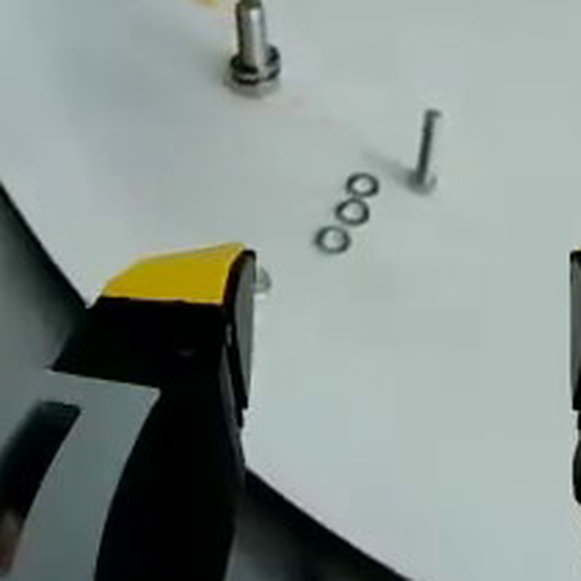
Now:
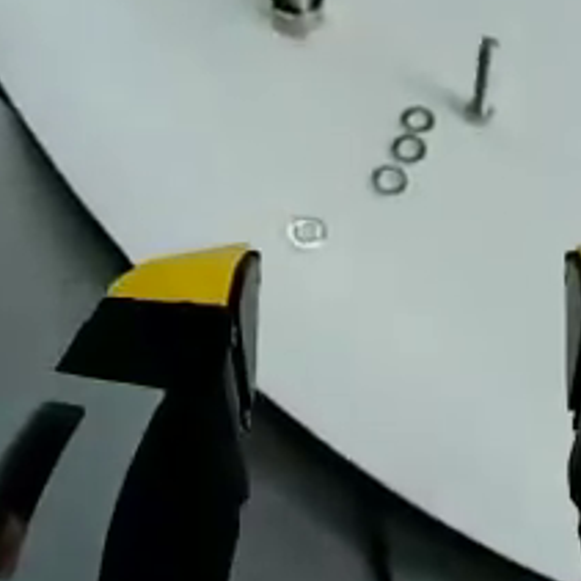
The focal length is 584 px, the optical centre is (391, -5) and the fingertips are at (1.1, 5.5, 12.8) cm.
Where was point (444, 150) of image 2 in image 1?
[388, 215]
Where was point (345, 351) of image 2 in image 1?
[289, 397]
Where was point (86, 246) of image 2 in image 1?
[41, 283]
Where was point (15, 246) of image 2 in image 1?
out of view
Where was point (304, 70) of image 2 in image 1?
[256, 133]
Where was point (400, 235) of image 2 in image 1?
[346, 293]
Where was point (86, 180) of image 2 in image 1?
[44, 219]
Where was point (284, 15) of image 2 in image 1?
[241, 77]
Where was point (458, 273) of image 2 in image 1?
[399, 330]
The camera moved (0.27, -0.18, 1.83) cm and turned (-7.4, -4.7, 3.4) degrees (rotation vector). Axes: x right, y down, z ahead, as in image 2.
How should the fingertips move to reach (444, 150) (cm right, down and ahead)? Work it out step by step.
Match in image 1: (388, 215)
Lens distortion: too large to triangulate
Depth ≈ 30.5 cm
Right of the camera ≈ 2.8 cm
Down from the camera ≈ 8.3 cm
Offset = (right, down, depth) − fingertips = (2.8, 8.3, 30.5) − (1.1, 5.5, 12.8) = (1.7, 2.8, 17.7) cm
Between the fingers? no
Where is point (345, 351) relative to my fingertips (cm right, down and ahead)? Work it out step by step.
Match in image 1: (289, 397)
Lens distortion: too large to triangulate
Depth ≈ 22.3 cm
Right of the camera ≈ -2.1 cm
Down from the camera ≈ 15.8 cm
Offset = (right, down, depth) − fingertips = (-2.1, 15.8, 22.3) − (1.1, 5.5, 12.8) = (-3.2, 10.3, 9.5) cm
Between the fingers? no
